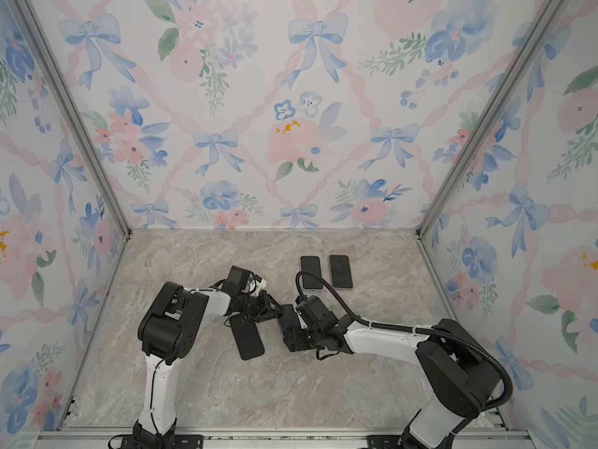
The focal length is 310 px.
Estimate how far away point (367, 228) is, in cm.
127.5
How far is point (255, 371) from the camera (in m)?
0.886
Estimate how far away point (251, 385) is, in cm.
86.2
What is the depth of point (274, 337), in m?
0.954
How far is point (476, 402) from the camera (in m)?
0.455
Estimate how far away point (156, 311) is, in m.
0.585
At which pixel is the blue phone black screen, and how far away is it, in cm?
(311, 265), 112.2 cm
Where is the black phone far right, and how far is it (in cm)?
(341, 278), 108.6 cm
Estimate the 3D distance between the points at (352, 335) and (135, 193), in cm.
90.2
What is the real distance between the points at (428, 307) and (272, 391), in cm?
58.9
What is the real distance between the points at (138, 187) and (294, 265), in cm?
62.9
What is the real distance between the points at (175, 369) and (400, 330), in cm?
42.1
